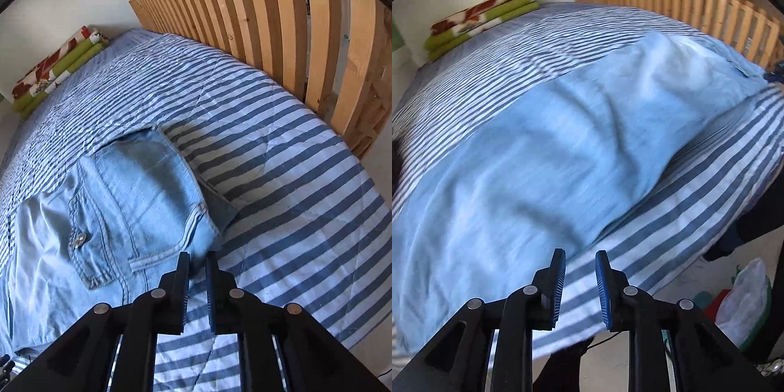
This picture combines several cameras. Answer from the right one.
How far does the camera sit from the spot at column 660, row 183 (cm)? 20.4 cm
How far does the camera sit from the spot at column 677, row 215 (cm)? 18.7 cm
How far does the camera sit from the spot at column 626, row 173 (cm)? 20.0 cm
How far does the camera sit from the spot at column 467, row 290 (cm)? 18.0 cm
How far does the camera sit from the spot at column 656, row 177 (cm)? 19.3 cm
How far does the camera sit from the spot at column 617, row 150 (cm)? 21.0 cm
